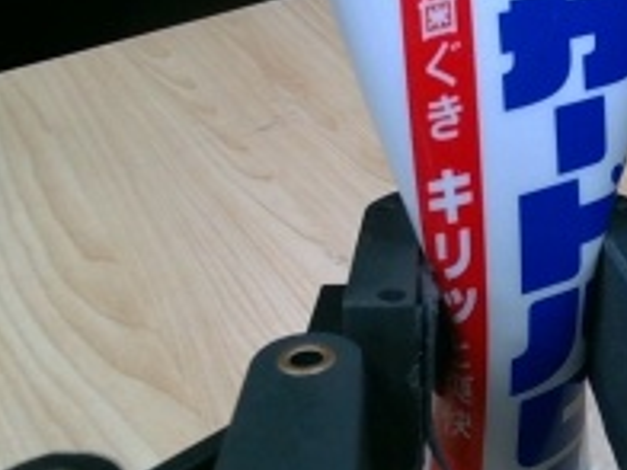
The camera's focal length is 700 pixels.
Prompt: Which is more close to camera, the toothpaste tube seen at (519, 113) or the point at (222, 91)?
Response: toothpaste tube seen at (519, 113)

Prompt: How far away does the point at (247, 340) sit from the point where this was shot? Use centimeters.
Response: 34.7

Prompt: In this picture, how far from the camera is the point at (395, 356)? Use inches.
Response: 3.0

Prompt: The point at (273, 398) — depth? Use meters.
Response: 0.067

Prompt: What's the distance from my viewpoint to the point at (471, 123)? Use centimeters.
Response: 7.6

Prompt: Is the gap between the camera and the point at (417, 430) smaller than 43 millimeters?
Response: no

